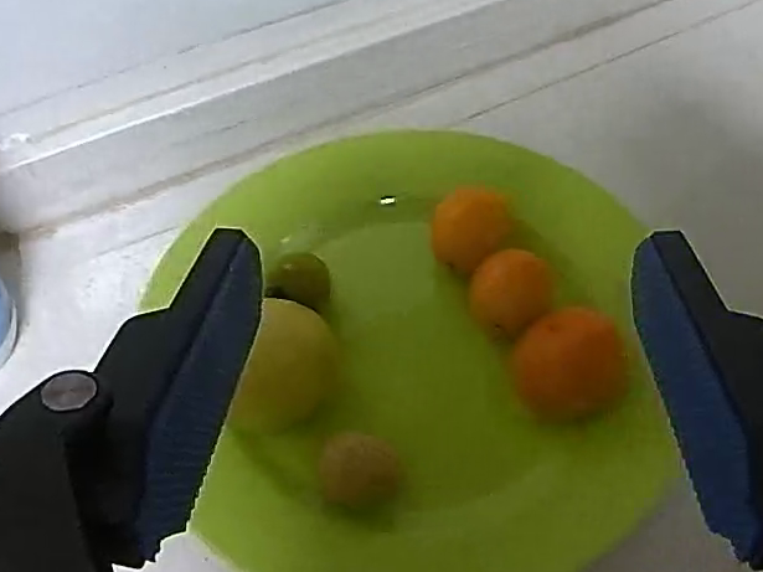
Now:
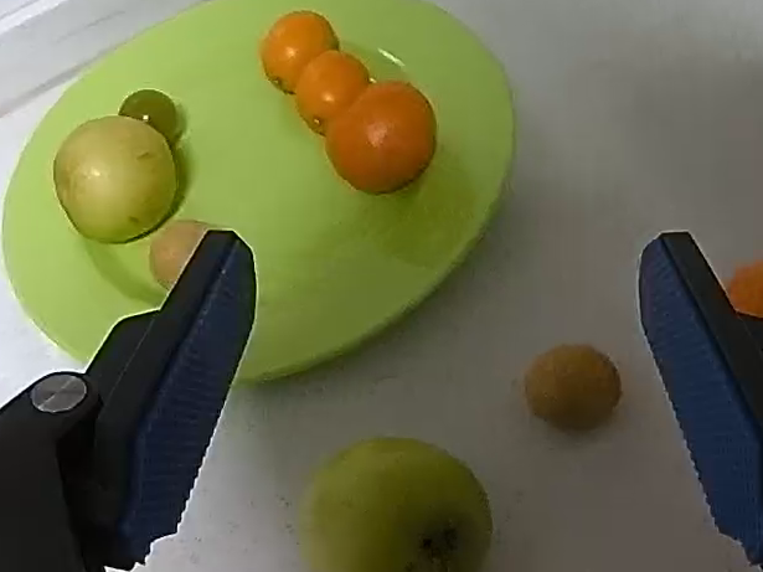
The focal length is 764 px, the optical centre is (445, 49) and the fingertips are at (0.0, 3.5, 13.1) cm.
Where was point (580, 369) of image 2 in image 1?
out of view
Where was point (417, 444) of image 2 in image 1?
out of view
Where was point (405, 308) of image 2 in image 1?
[584, 563]
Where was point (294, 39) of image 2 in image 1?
[471, 224]
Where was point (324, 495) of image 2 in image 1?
out of view
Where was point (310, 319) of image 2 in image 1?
[489, 558]
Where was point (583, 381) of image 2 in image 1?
out of view
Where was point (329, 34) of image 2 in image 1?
[509, 224]
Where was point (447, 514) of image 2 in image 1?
out of view
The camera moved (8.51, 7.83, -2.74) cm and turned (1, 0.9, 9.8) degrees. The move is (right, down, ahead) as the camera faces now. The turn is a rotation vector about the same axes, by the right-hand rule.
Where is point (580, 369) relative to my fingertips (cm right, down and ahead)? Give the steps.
Same point in image 1: out of view, so can't triangulate
Estimated depth: about 20.5 cm
Right of the camera: about 3.9 cm
Down from the camera: about 9.3 cm
Offset = (right, down, depth) - fingertips = (3.9, 9.3, 20.5) - (0.0, 3.5, 13.1) = (3.9, 5.8, 7.4) cm
Between the fingers? no
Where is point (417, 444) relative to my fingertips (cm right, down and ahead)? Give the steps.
Same point in image 1: out of view, so can't triangulate
Estimated depth: about 17.8 cm
Right of the camera: about -0.7 cm
Down from the camera: about 10.2 cm
Offset = (right, down, depth) - fingertips = (-0.7, 10.2, 17.8) - (0.0, 3.5, 13.1) = (-0.7, 6.7, 4.7) cm
Between the fingers? no
